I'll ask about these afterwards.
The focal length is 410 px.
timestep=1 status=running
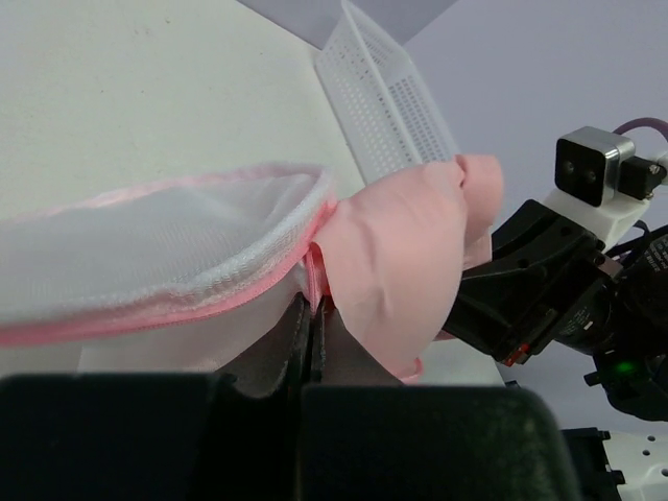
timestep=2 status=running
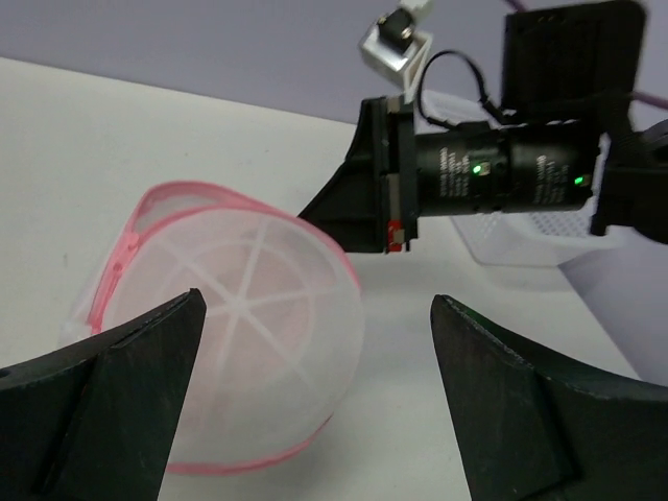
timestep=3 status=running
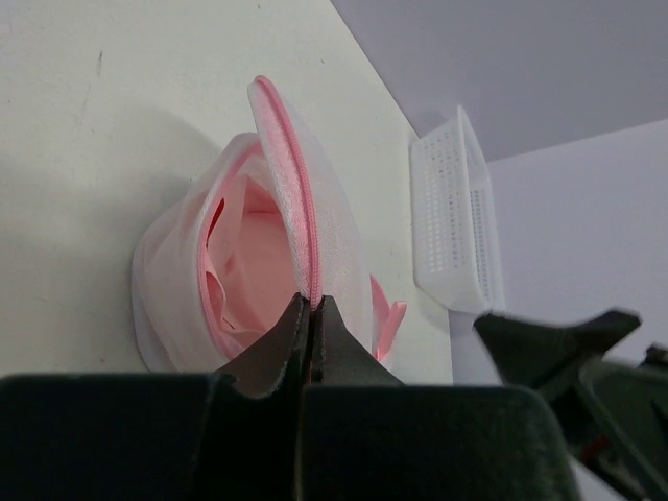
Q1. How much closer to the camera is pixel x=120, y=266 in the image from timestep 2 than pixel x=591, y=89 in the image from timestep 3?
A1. 17.6 in

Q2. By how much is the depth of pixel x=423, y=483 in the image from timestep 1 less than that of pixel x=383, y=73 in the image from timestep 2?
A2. 9.8 in

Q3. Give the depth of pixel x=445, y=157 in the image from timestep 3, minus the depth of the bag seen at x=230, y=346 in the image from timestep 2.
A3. 17.6 in

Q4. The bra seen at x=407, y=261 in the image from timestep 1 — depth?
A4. 6.3 in

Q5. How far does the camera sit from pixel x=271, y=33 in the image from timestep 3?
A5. 15.7 in

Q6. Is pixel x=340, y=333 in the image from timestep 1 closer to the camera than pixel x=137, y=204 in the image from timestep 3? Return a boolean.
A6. true

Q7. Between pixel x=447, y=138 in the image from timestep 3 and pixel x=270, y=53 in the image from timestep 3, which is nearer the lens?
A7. pixel x=270, y=53 in the image from timestep 3

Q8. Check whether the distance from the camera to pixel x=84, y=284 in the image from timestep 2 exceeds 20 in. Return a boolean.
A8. false

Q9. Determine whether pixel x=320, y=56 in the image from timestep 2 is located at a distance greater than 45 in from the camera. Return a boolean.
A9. false

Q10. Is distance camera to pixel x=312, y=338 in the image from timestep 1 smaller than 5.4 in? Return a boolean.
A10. true

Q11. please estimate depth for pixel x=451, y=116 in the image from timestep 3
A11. 29.8 in

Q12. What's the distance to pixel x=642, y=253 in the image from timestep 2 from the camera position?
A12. 25.2 in

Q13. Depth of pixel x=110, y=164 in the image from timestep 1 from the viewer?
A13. 12.1 in

